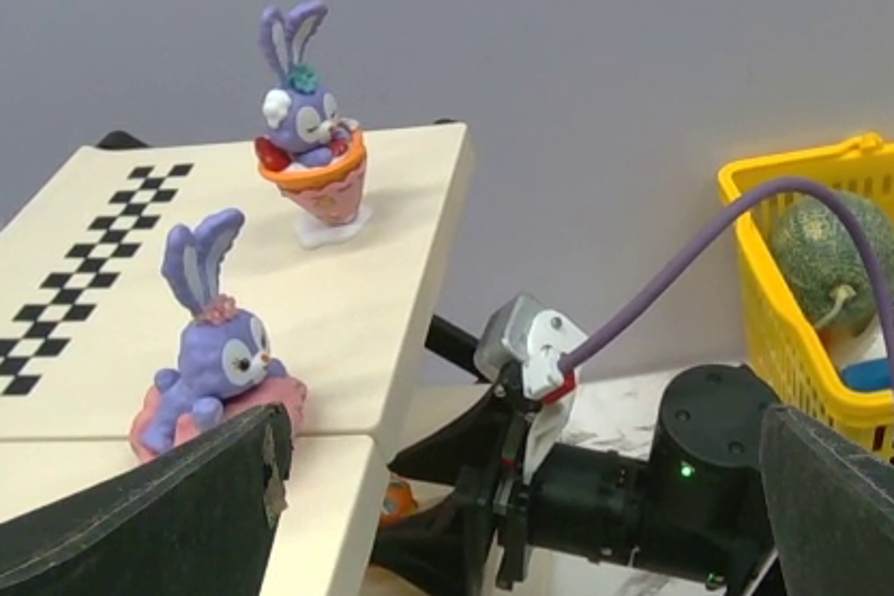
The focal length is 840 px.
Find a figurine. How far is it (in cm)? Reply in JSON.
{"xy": [311, 153], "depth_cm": 38.0}
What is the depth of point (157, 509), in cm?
10.2
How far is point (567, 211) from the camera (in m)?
0.793
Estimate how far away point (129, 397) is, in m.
0.347
